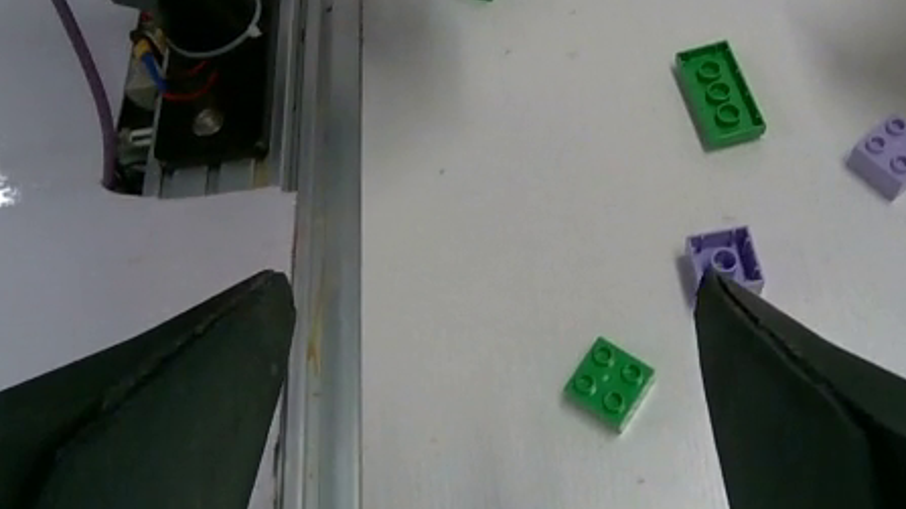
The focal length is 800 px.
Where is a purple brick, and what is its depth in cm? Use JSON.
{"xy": [894, 155], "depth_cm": 41.1}
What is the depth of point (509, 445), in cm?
38.5
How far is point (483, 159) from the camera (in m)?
0.464
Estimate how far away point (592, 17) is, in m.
0.503
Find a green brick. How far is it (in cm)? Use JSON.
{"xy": [722, 104], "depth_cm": 44.8}
